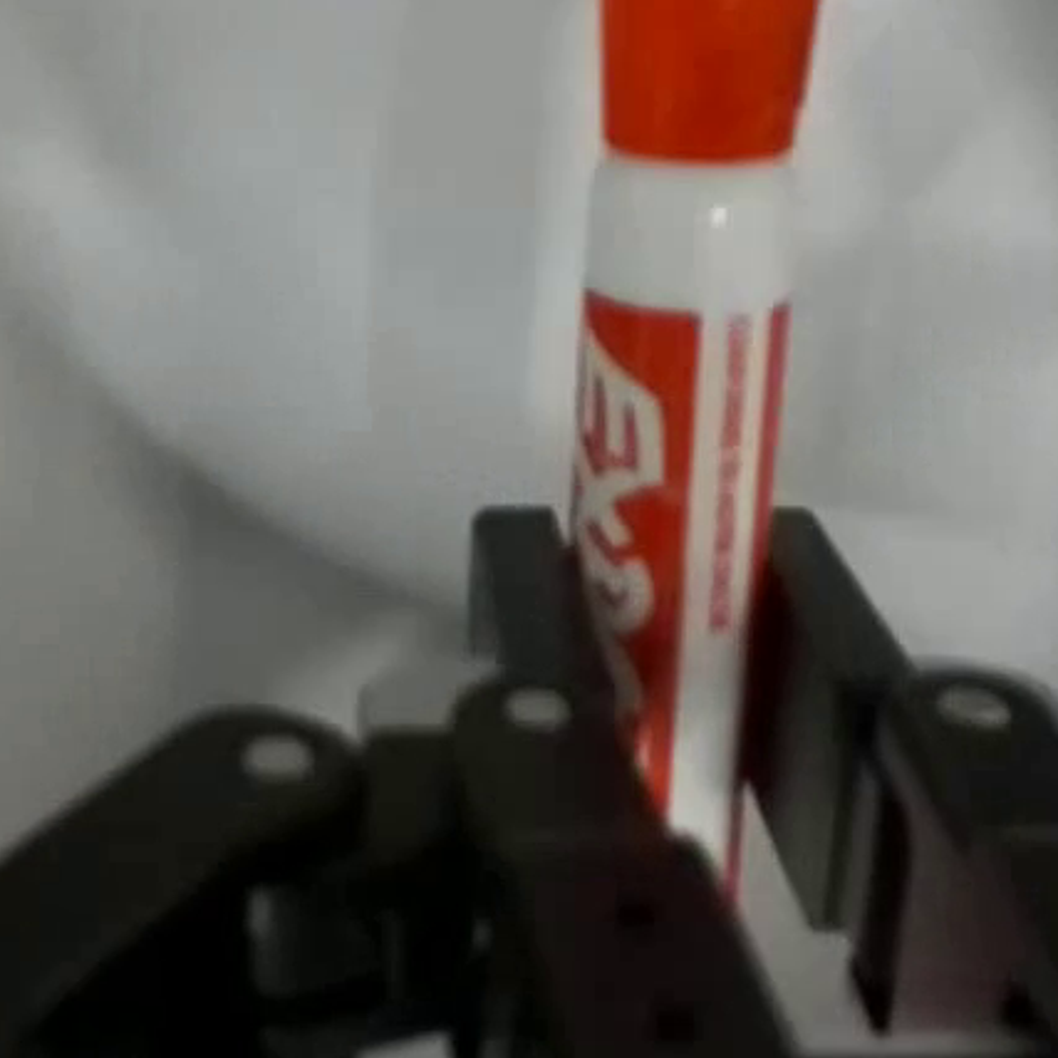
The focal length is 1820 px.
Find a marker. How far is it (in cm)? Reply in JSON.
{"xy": [685, 256], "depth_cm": 14.1}
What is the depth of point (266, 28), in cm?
18.9
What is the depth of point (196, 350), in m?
0.201
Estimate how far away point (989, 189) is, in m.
0.188
